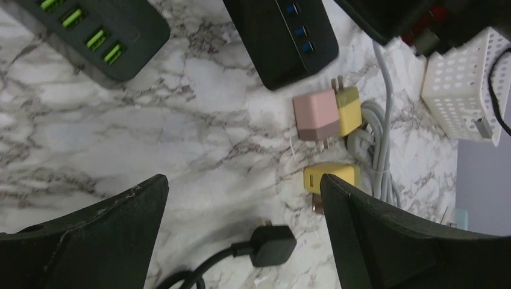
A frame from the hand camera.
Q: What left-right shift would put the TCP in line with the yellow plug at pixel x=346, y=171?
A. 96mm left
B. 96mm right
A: B
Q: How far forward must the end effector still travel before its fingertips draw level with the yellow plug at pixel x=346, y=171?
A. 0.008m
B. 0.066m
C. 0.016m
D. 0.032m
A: B
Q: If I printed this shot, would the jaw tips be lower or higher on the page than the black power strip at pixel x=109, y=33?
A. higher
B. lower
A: B
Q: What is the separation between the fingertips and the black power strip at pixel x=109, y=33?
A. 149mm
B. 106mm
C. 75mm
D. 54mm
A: B
